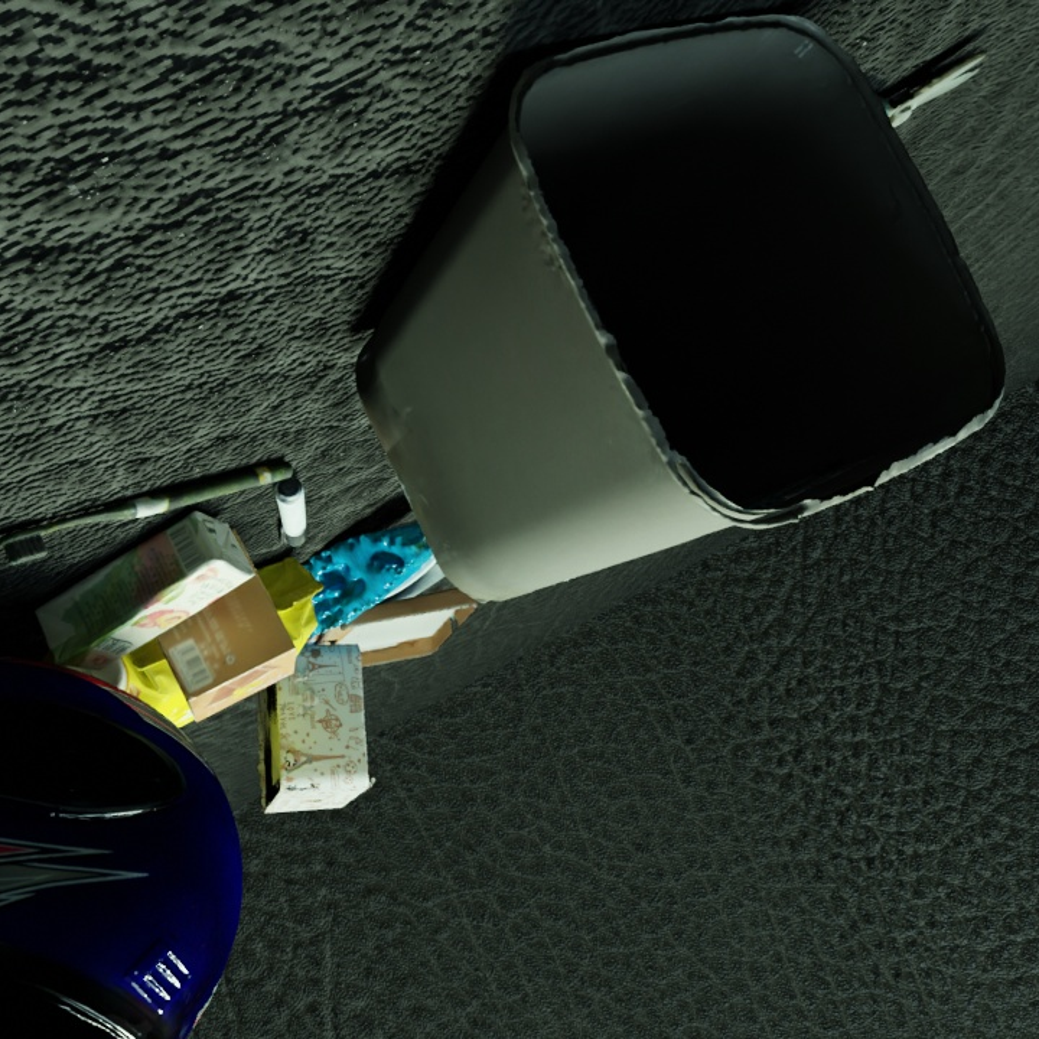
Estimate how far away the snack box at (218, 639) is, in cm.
89.0
